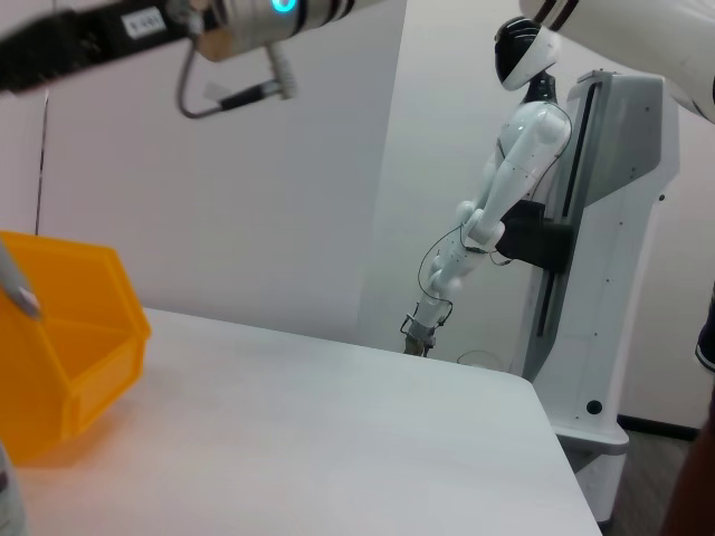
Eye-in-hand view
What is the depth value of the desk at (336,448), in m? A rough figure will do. Approximately 0.50 metres.
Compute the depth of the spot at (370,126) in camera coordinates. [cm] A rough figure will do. It's 78 centimetres away.
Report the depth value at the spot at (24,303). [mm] It's roughly 377 millimetres from the lens.
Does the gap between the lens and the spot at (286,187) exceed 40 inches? No
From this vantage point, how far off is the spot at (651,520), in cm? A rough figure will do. The camera is 205 centimetres from the spot at (651,520).
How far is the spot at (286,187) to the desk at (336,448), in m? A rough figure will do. Estimated: 0.37 metres.
